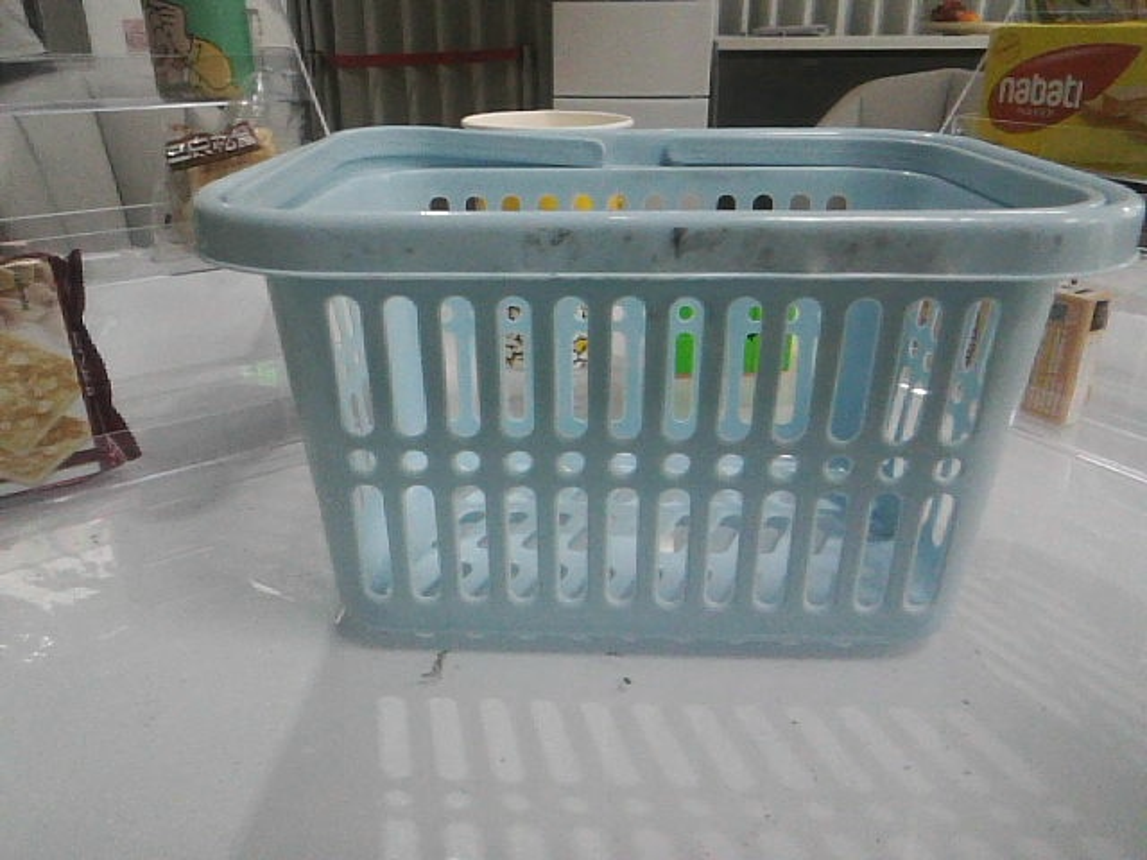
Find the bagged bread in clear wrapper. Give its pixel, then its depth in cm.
(198, 154), 54.4 cm
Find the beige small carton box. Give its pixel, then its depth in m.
(1083, 310), 0.522 m
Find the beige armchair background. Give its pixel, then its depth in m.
(934, 101), 1.630 m
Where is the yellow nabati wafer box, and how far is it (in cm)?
(1074, 94), 58.7 cm
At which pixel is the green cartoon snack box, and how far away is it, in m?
(199, 51), 0.586 m
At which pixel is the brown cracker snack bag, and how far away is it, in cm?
(60, 414), 47.1 cm
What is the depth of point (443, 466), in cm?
32.0
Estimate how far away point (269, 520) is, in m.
0.460
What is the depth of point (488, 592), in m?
0.348
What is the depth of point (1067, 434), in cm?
54.7
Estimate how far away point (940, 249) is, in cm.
25.9
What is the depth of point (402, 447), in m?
0.317
